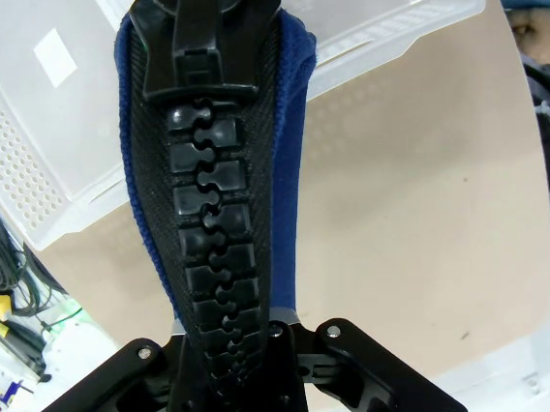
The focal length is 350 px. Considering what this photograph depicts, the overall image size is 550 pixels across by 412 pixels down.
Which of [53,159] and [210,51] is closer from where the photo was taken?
[210,51]

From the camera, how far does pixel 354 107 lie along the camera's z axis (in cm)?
28.9

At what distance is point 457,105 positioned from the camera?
26.0 centimetres

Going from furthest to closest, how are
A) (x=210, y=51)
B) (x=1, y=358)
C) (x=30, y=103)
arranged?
(x=1, y=358) → (x=30, y=103) → (x=210, y=51)

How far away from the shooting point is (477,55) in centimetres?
23.7

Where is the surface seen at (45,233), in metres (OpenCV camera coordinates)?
(-0.208, 0.025, 0.273)

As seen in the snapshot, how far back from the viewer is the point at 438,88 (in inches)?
10.22

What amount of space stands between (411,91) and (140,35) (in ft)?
0.83

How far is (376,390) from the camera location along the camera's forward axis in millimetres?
85

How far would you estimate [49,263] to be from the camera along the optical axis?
13.81 inches

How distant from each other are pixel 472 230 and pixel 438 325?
12.8 cm

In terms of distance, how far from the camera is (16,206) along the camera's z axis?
0.26 metres

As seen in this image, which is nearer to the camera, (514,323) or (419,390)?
(419,390)

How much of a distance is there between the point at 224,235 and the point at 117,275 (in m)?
0.33

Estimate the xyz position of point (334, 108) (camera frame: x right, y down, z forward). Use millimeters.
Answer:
(52, -84, 294)

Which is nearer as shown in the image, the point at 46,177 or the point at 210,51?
the point at 210,51

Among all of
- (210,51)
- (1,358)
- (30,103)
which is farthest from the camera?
(1,358)

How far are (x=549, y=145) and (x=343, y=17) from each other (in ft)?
2.32

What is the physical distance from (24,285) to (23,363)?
20.3 centimetres

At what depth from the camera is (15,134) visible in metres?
0.27

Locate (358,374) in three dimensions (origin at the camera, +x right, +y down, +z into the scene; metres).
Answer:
(0.024, 0.048, 0.090)

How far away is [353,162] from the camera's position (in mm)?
309

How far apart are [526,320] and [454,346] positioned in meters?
0.10
